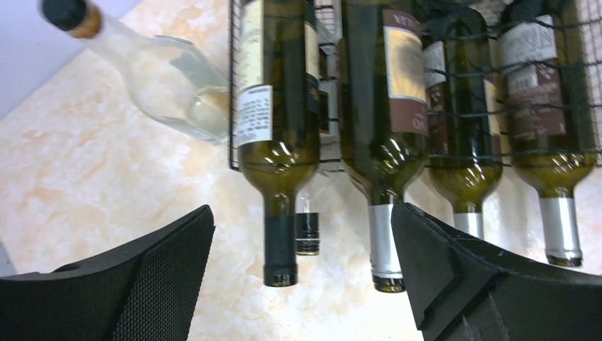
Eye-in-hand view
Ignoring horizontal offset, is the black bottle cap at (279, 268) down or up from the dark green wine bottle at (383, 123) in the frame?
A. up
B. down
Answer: B
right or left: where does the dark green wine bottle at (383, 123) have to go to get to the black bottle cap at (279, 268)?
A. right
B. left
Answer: B
